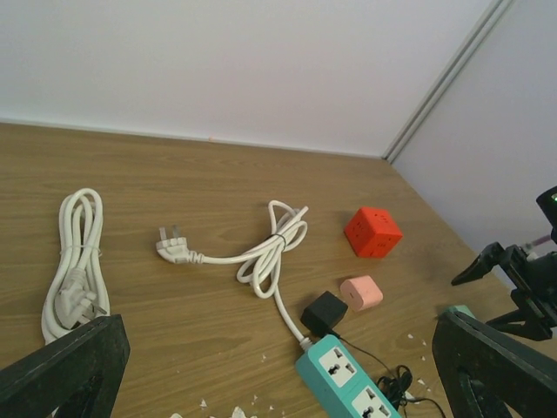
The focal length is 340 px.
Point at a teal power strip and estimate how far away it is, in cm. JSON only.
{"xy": [345, 391], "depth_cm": 33.6}
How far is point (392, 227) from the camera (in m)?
0.55
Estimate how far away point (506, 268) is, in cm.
45.5
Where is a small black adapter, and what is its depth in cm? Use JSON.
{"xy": [325, 311], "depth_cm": 40.5}
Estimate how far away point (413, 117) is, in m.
0.87
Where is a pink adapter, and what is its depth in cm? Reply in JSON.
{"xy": [360, 292], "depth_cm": 45.5}
